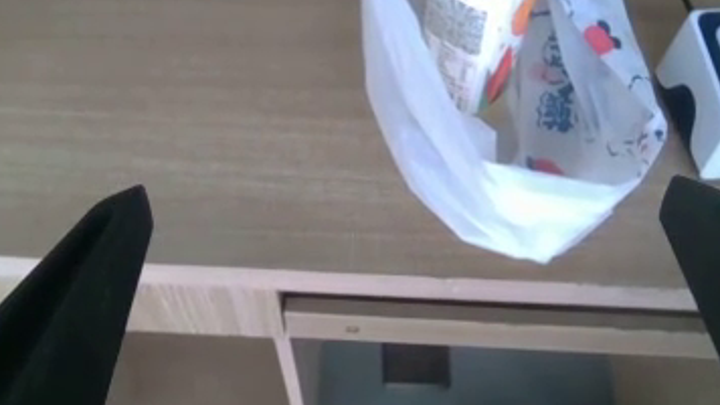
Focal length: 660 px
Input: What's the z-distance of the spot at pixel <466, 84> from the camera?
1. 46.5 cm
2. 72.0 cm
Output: 1
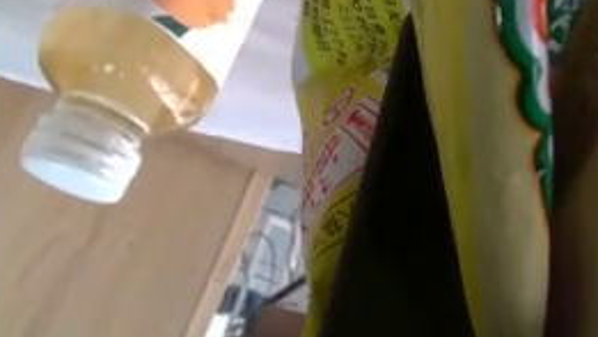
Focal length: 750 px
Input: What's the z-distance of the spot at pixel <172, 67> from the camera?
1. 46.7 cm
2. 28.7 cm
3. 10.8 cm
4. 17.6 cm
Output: 2
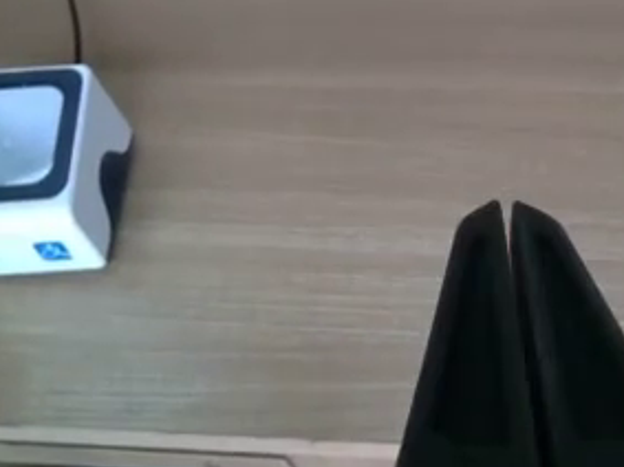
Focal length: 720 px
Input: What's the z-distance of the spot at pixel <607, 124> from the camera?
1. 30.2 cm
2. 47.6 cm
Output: 2
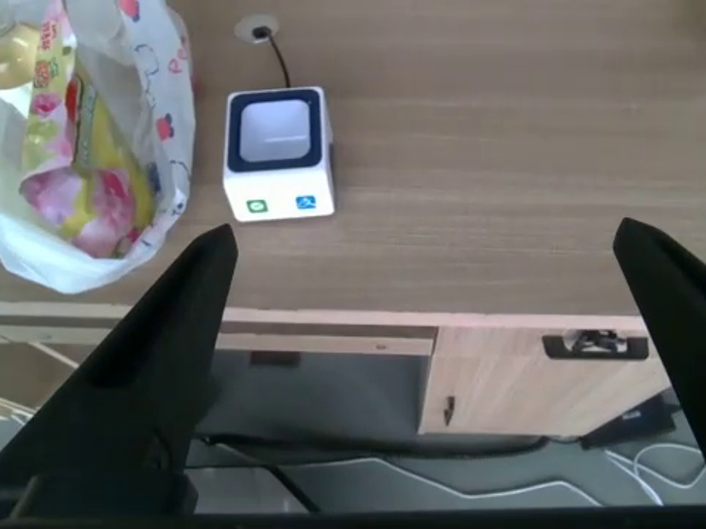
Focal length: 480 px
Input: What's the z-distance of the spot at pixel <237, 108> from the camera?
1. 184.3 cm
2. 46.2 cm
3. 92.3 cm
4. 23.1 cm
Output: 2
